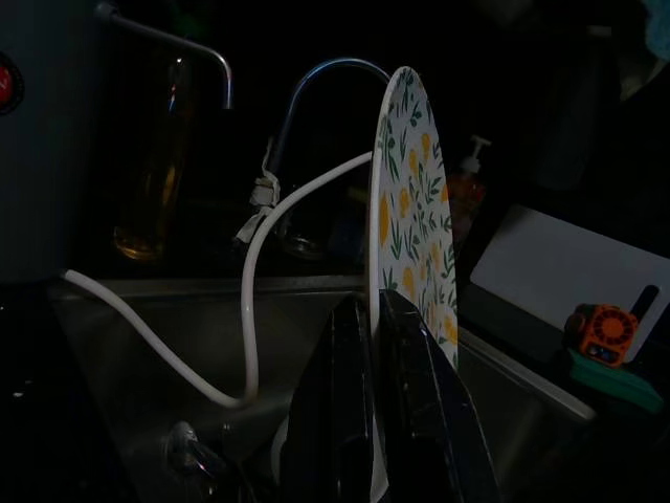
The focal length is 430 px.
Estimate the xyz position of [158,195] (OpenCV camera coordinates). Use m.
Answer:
(-0.196, -0.059, 0.459)

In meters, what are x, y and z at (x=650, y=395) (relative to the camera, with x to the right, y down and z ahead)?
(0.410, 0.192, 0.558)

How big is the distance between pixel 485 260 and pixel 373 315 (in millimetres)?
841

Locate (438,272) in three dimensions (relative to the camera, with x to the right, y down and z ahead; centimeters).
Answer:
(5.5, 1.3, 23.5)

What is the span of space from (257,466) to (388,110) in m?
0.516

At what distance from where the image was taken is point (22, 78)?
29.0cm

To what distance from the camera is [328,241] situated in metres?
0.755

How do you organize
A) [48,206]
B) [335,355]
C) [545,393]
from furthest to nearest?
[545,393], [48,206], [335,355]

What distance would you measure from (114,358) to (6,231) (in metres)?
0.159

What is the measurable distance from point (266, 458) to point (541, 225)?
2.174 feet

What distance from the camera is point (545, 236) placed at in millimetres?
836

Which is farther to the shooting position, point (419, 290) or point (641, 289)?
point (641, 289)

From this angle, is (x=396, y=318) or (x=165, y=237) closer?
(x=396, y=318)

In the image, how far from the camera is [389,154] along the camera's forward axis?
0.453 feet

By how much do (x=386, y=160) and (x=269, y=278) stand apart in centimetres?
46.5

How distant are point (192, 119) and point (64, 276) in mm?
196

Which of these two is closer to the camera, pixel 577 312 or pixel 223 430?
pixel 223 430

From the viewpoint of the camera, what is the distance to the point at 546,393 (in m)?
0.576

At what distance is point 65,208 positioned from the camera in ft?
1.149

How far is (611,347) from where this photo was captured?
60.5 cm

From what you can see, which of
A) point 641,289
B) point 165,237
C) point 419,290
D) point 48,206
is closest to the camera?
point 419,290

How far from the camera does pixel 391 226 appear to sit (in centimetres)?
13.4

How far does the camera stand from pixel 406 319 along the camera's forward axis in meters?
0.089
